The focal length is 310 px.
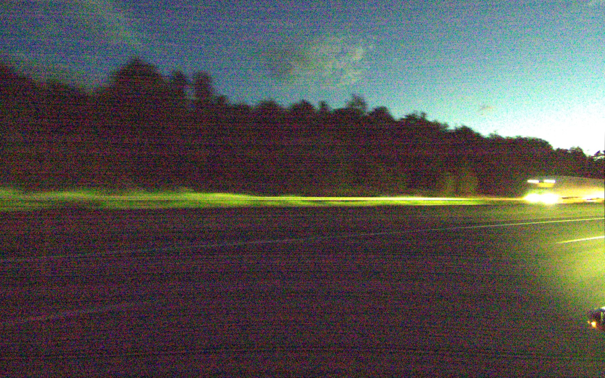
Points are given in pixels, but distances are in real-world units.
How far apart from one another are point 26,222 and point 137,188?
24.2 m

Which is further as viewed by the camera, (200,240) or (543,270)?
(200,240)

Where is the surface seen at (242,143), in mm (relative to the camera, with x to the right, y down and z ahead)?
(-9634, -7084, 47666)

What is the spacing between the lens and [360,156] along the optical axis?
61.0 metres

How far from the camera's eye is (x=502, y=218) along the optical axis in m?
16.7

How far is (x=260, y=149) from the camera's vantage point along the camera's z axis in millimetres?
50768

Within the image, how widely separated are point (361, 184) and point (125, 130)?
37.7m

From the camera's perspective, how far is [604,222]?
53.4ft

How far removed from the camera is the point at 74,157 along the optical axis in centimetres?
3638

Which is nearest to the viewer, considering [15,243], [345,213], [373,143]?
[15,243]

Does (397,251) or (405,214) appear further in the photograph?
(405,214)

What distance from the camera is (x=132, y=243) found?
7901mm

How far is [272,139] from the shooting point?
55.4 metres

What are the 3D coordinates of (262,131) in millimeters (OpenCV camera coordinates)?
(-7654, -10251, 55425)

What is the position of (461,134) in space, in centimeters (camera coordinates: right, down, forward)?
(4032, -1404, 7979)

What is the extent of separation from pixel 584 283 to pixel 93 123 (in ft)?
163

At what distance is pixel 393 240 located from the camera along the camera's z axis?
9132mm

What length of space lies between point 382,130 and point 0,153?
184 feet

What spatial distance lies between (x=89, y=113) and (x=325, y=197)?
3256 centimetres

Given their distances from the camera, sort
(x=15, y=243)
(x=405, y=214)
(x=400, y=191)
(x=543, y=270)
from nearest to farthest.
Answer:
(x=543, y=270) → (x=15, y=243) → (x=405, y=214) → (x=400, y=191)

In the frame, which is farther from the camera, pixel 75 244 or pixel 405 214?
pixel 405 214

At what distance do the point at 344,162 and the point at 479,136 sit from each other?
5844 centimetres

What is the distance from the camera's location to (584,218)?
18.5 metres
